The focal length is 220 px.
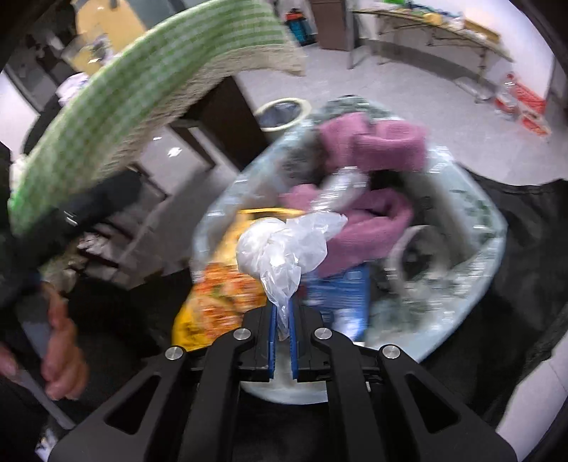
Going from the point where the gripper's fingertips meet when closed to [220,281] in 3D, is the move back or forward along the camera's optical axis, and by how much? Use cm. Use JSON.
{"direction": "forward", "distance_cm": 6.1}

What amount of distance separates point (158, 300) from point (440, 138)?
1234mm

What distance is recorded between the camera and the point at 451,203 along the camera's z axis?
0.136 m

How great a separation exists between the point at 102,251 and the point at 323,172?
1.726m

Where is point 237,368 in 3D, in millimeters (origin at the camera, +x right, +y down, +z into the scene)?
(-16, 47, 67)

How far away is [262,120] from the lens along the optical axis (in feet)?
2.513

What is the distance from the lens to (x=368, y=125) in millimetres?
170

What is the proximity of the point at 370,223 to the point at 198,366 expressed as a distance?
0.164m

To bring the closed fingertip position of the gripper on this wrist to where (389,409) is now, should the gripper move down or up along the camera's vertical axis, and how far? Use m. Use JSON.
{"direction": "down", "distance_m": 0.020}

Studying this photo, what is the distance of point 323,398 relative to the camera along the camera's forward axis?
133 millimetres

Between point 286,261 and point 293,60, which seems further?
point 293,60

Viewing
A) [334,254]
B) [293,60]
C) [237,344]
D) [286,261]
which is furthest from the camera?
[293,60]

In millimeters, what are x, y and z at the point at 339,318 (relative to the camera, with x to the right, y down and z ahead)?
(52, 74, 184)

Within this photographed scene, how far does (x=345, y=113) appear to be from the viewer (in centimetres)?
18.7

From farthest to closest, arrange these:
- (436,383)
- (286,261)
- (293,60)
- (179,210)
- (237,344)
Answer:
(179,210)
(293,60)
(286,261)
(237,344)
(436,383)

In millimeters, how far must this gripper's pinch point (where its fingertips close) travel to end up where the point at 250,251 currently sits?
34

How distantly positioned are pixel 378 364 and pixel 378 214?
0.526 ft

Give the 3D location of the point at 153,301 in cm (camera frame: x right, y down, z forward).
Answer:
(-20.7, 10.5, 29.8)

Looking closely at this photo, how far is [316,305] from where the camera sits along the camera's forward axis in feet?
0.635

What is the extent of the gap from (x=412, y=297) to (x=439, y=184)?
3.85 inches

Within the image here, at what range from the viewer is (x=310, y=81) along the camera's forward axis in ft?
4.133

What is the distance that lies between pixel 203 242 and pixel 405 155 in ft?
0.694

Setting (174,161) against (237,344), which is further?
(174,161)

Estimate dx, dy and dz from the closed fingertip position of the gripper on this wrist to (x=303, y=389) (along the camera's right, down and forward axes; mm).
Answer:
(16, 89, 17)

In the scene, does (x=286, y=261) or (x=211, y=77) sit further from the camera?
(x=211, y=77)

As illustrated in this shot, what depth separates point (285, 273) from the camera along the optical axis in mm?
117

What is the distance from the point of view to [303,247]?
0.424 ft
